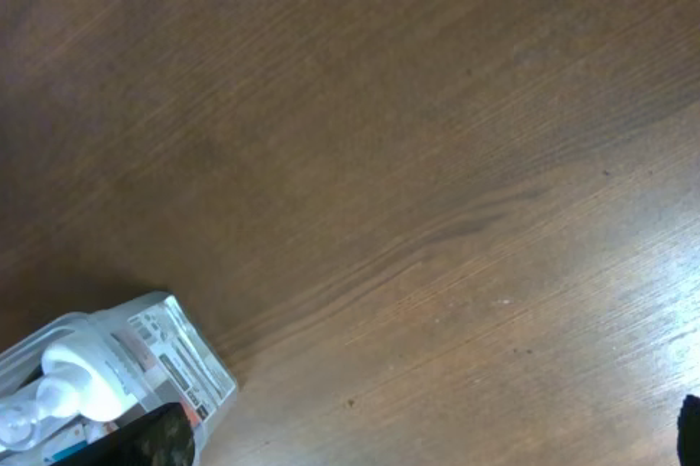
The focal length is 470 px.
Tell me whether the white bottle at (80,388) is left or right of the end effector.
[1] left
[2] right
1
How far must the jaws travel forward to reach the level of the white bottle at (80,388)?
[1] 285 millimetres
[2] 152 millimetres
2
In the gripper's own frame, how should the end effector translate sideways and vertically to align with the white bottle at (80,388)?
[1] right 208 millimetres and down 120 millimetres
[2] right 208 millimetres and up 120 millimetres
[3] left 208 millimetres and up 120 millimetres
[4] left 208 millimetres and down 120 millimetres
4
